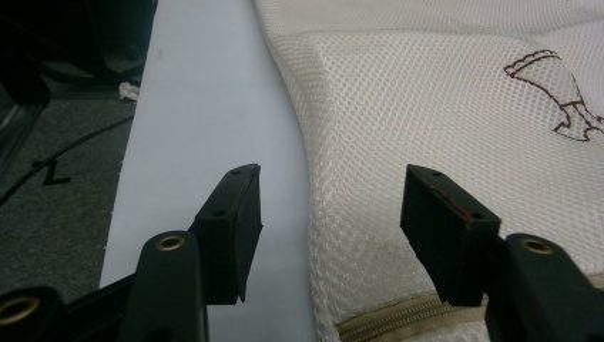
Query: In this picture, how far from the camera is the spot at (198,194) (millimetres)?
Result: 146 millimeters
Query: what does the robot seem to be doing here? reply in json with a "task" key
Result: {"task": "handling a white mesh fabric item, maybe getting ready to grip its edge"}
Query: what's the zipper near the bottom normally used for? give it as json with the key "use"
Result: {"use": "opening and closing the fabric item"}
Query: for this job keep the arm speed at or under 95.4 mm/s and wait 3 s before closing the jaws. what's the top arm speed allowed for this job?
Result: 95.4 mm/s
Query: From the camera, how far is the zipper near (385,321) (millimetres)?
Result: 112 millimeters
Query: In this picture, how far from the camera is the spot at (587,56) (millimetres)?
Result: 235 millimeters
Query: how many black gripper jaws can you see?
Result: two jaws
